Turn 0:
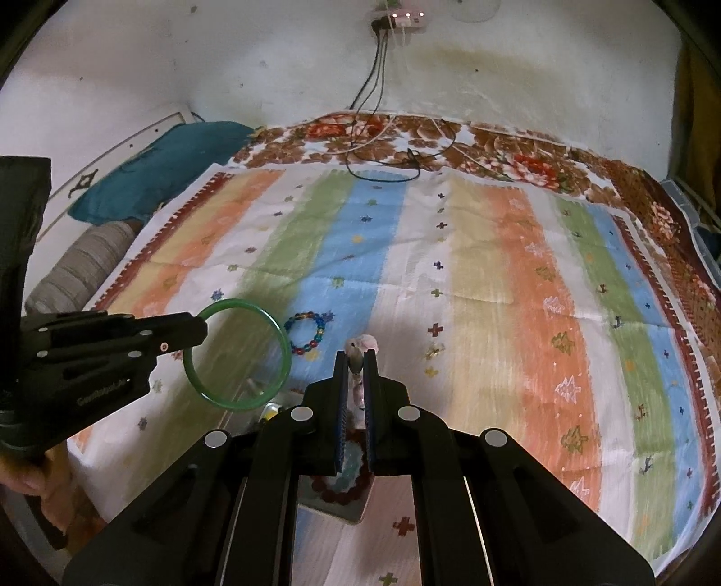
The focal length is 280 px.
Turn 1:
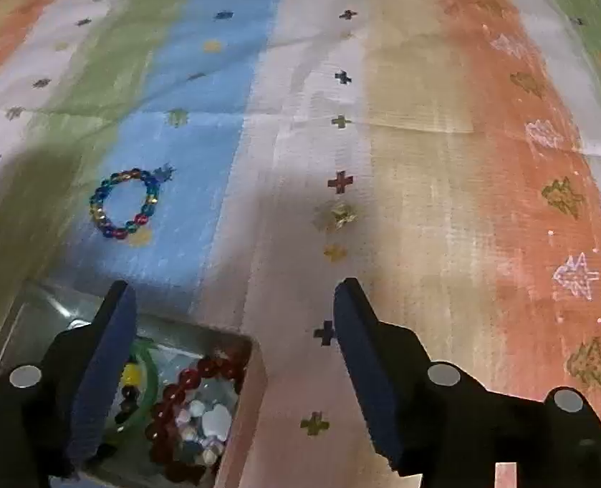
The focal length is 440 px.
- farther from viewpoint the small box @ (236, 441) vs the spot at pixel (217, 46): The spot at pixel (217, 46)
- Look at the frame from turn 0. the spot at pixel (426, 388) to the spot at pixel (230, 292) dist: 31 centimeters
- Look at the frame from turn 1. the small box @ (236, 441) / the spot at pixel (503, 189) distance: 26 centimeters
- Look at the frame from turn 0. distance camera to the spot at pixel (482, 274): 39 centimeters
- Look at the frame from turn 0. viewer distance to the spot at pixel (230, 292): 40 centimeters
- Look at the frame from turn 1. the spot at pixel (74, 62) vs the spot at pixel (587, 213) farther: The spot at pixel (74, 62)
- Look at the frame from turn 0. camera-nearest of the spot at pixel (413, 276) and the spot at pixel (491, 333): The spot at pixel (491, 333)
